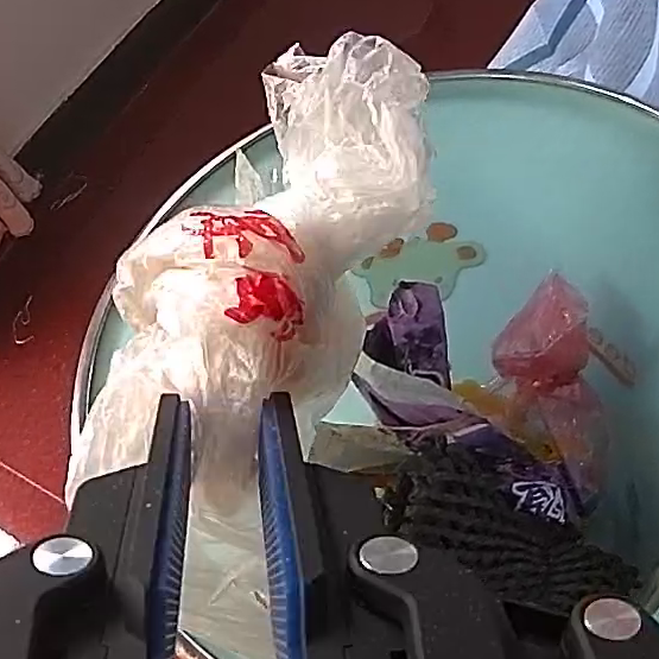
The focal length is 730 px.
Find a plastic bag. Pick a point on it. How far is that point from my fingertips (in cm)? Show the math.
Where the fingertips would meet: at (219, 428), depth: about 13.1 cm
Plastic bag: at (235, 305), depth: about 12.0 cm
Ahead = object depth - fingertip depth = 12.0 - 13.1 = -1.1 cm
Right of the fingertips: about 0.3 cm
Down from the fingertips: about -2.4 cm
Total distance = sqrt(ahead^2 + right^2 + down^2) = sqrt((-1.1)^2 + 0.3^2 + (-2.4)^2) = 2.7 cm
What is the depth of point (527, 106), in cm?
24.2
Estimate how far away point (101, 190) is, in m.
1.277
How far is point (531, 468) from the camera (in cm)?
27.4
